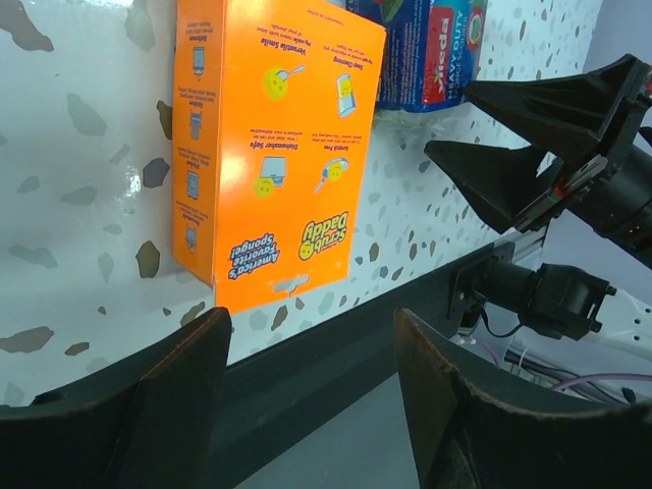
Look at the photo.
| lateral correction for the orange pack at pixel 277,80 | left |
